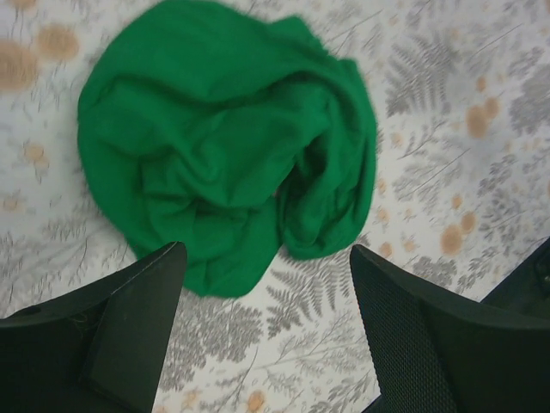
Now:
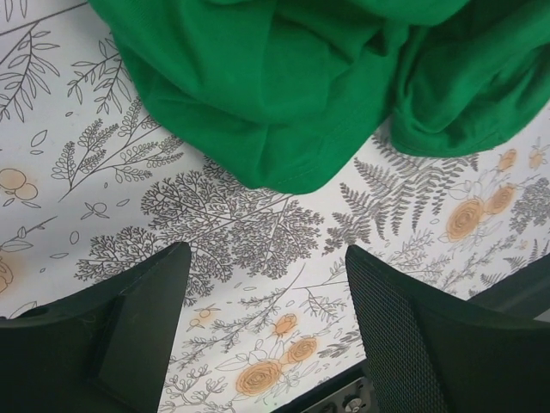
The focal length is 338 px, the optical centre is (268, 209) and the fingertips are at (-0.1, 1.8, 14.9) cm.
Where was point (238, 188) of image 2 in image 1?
[199, 301]
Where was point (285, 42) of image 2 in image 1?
[202, 223]
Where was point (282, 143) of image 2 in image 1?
[216, 268]
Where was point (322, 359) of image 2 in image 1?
out of view
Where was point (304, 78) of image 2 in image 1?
[215, 236]
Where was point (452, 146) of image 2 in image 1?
[320, 251]
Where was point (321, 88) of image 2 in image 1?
[228, 236]
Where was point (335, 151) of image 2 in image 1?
[253, 267]
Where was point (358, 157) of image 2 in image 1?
[273, 268]
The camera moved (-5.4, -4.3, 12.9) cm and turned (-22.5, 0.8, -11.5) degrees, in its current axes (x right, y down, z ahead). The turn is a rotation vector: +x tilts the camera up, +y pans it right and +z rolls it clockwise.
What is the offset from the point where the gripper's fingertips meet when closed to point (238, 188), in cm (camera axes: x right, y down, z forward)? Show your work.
In image 1: (199, 301)
Lens distortion: small
Corrected for the turn = (199, 301) rotated by (22.5, -0.8, 11.5) degrees = (192, 151)
Disparity in x = 192 - 238 = -46 px
Pixels from centre = 192 - 268 = -76 px
Depth = (focal length * move right - pixels from centre * move ahead) / disparity = (338 * (-5.4) - (-76) * 12.9) / (-46) = (-1825.2 - (-980.4)) / (-46) = -844.8 / (-46) = 18.4 cm
Right of the camera = (x - centre x) * depth / focal length = (238 - 268) * 18.4 / 338 = -1.6 cm
Down from the camera = (y - centre y) * depth / focal length = (188 - 209) * 18.4 / 338 = -1.1 cm
Offset = (right, down, depth) - fingertips = (-1.6, -1.1, 18.4) - (-0.1, 1.8, 14.9) = (-1.5, -2.9, 3.5) cm
Between the fingers? no
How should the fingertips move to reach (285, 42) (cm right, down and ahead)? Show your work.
In image 1: (202, 223)
Lens distortion: small
Corrected for the turn = (202, 223) rotated by (22.5, -0.8, 11.5) degrees = (205, 70)
Disparity in x = 205 - 285 = -80 px
Pixels from centre = 205 - 268 = -63 px
Depth = (focal length * move right - pixels from centre * move ahead) / disparity = (338 * (-5.4) - (-63) * 12.9) / (-80) = (-1825.2 - (-812.7)) / (-80) = -1012.5 / (-80) = 12.7 cm
Right of the camera = (x - centre x) * depth / focal length = (285 - 268) * 12.7 / 338 = 0.6 cm
Down from the camera = (y - centre y) * depth / focal length = (42 - 209) * 12.7 / 338 = -6.3 cm
Offset = (right, down, depth) - fingertips = (0.6, -6.3, 12.7) - (-0.1, 1.8, 14.9) = (0.7, -8.1, -2.2) cm
Between the fingers? no
